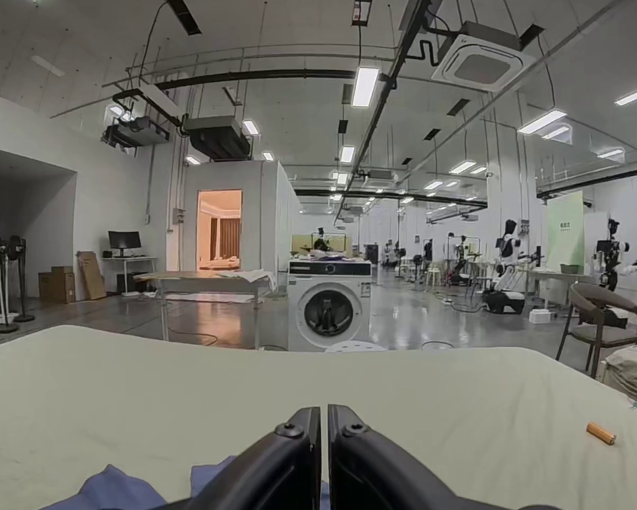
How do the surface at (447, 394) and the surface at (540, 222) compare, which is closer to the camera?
The surface at (447, 394) is closer.
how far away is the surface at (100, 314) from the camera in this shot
Around 12.0 ft.
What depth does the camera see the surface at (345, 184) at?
About 28.9 ft.
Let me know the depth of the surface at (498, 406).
Close to 1.8 ft.
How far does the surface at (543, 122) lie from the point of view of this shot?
It's about 13.5 ft away.
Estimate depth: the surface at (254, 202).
Estimated at 23.3 ft.
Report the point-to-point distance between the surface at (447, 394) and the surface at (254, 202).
Around 22.7 ft.
